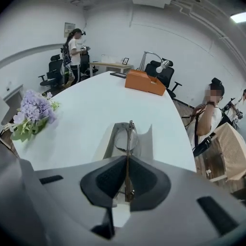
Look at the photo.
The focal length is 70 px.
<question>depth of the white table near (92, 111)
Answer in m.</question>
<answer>0.222</answer>
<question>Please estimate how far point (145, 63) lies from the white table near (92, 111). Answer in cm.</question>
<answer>264.5</answer>
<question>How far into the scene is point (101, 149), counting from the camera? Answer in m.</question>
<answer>0.144</answer>
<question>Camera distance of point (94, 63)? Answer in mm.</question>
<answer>1235</answer>
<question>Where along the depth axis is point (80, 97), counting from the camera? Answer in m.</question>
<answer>0.274</answer>
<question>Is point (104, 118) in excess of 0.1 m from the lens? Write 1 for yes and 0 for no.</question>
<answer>1</answer>
